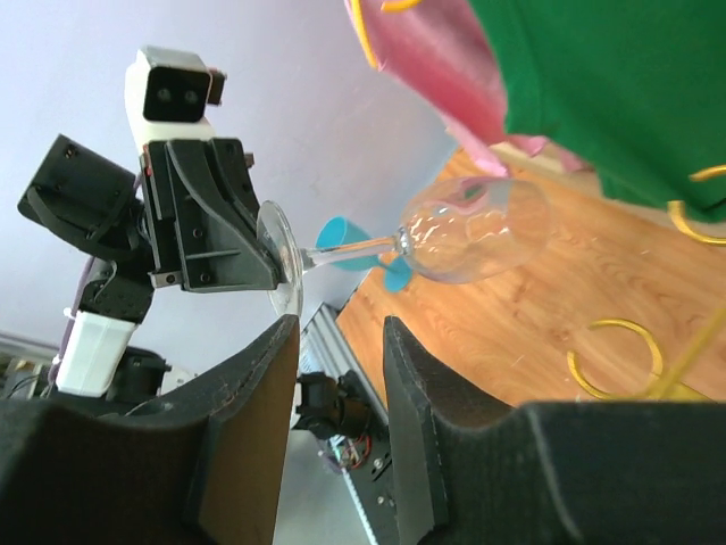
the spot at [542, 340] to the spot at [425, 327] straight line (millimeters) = 212
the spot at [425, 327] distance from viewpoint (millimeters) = 742
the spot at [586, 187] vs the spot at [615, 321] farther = spot at [586, 187]
